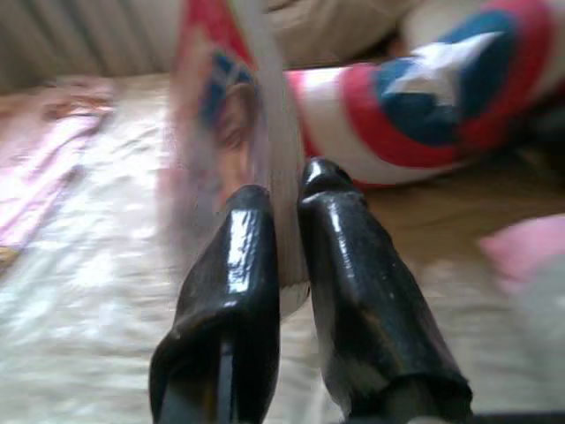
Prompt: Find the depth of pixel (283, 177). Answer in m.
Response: 0.086 m

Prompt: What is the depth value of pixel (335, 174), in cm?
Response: 8.1 cm

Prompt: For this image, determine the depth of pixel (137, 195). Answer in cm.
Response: 76.5 cm

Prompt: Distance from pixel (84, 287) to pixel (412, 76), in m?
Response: 0.627 m

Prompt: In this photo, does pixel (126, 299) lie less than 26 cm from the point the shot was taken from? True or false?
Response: False

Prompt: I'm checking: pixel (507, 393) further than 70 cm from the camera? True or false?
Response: False

